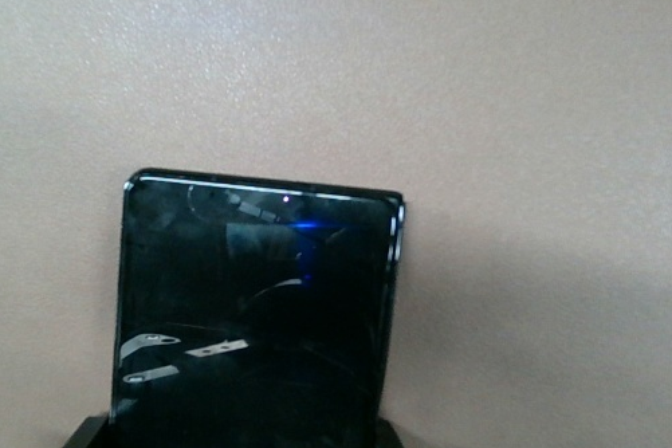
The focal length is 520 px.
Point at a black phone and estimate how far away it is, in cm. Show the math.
Position in the image: (256, 282)
Endpoints: (114, 367), (380, 391)
Apparent size = sqrt((380 - 114)^2 + (391 - 367)^2) = 267 px
Real size: about 7.0 cm
Depth = focal length * real size / apparent size = 520 * 7.0 / 267 = 13.6 cm
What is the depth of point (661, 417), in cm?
14.0
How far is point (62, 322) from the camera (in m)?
0.151
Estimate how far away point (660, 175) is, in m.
0.132
